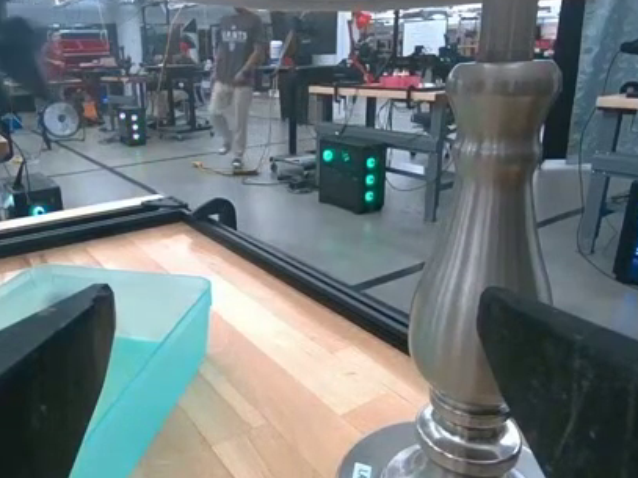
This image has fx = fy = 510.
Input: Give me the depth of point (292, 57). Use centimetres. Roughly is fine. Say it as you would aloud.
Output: four hundred sixty-one centimetres
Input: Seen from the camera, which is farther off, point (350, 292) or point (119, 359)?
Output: point (350, 292)
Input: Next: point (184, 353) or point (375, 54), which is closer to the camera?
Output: point (184, 353)
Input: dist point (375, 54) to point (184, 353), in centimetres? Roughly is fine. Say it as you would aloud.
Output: four hundred eleven centimetres
